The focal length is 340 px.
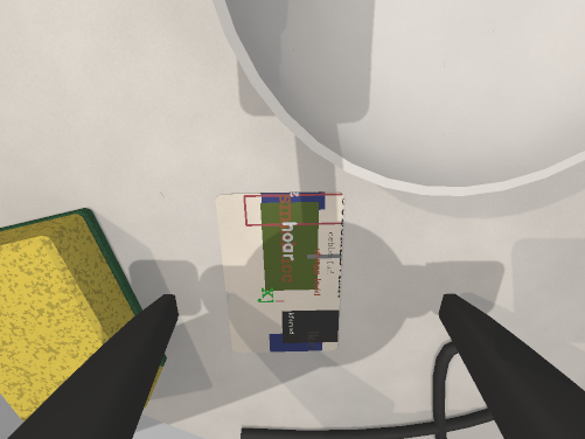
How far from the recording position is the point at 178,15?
0.116 meters

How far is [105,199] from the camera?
142 mm

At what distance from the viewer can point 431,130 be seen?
0.391 feet

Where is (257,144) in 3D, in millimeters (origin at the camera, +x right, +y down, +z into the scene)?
(-14, -30, 134)

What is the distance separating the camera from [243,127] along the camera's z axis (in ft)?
0.431

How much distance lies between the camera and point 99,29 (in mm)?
118

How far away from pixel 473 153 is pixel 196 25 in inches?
4.12

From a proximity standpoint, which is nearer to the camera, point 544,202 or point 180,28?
point 180,28

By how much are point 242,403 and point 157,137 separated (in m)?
0.149

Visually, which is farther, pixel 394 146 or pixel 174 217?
pixel 174 217

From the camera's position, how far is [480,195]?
0.471 ft

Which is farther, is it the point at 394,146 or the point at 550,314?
the point at 550,314

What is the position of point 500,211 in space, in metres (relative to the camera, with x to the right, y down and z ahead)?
(0.090, -0.003, 0.146)

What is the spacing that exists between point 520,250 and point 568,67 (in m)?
0.078

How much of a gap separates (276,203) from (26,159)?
100 mm

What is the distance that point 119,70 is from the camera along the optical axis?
0.403ft

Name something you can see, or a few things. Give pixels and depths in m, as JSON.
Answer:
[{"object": "sponge", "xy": [55, 304], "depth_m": 0.126}, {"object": "card", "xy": [281, 269], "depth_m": 0.155}]

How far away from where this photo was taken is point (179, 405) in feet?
0.624
